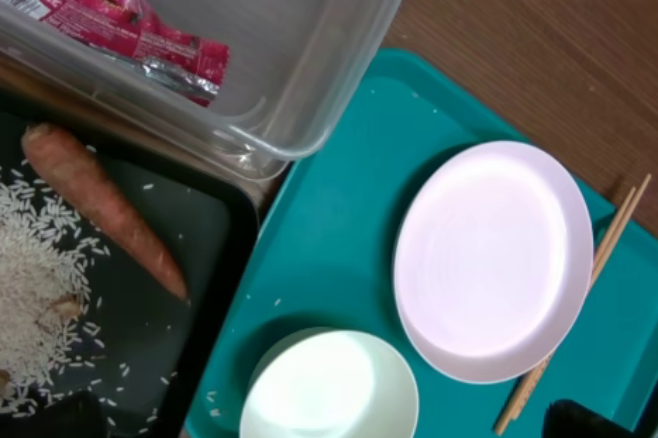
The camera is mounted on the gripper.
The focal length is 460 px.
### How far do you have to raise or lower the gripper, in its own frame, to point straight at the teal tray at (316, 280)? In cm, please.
8.7 cm down

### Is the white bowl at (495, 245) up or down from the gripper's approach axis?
down

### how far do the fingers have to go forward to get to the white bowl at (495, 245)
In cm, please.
~26.3 cm

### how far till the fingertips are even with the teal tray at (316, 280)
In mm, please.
~212 mm

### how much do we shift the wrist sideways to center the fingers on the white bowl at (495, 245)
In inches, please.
5.4 in to the right

